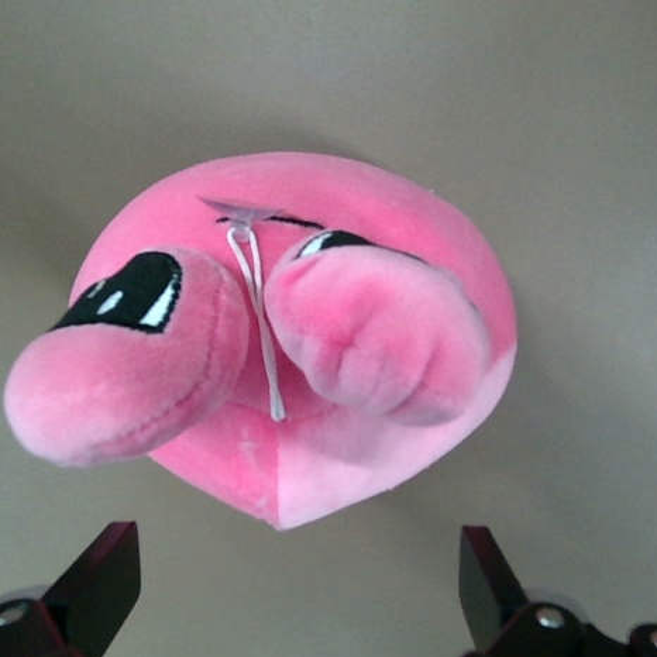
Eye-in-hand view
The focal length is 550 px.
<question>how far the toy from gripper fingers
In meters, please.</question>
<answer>The gap from the gripper tips to the toy is around 0.074 meters.</answer>
